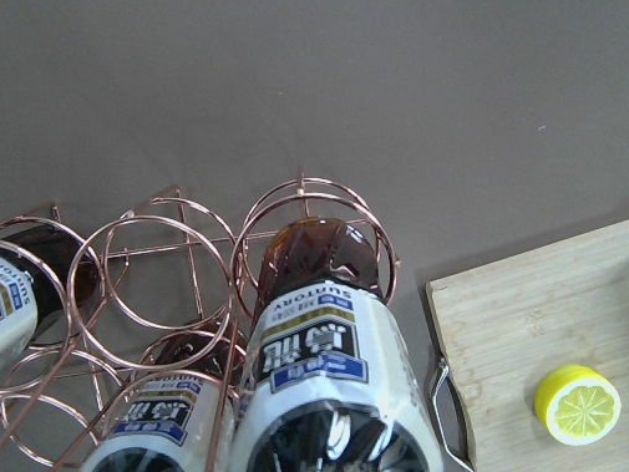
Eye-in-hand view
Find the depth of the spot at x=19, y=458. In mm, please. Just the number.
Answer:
450
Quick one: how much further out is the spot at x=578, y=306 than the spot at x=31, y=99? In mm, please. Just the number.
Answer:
72
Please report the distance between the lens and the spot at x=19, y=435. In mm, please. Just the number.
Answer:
444
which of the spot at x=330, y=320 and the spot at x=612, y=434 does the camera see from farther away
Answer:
spot at x=612, y=434
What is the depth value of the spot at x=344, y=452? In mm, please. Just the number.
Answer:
153
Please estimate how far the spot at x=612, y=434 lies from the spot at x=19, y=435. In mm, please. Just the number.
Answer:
471
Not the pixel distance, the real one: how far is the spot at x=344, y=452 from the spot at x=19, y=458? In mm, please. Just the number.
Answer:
400
